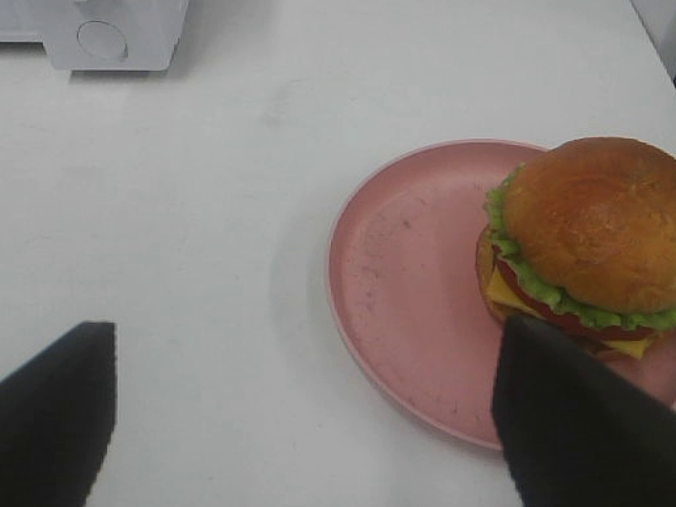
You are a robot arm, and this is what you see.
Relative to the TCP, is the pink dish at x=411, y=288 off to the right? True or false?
True
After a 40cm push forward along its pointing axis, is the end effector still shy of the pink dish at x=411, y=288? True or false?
False
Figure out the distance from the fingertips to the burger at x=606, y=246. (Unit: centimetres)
22.4cm
